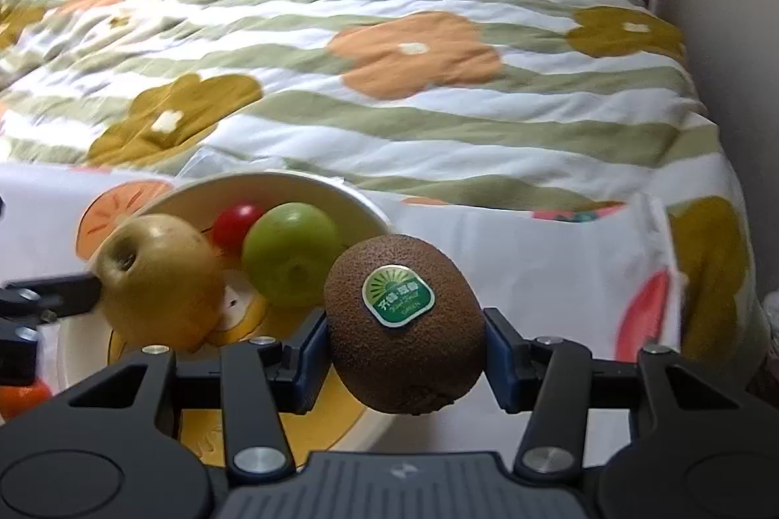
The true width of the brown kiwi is 40 mm.
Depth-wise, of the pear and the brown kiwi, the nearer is the brown kiwi.
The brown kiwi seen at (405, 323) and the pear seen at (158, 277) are 145 mm apart.
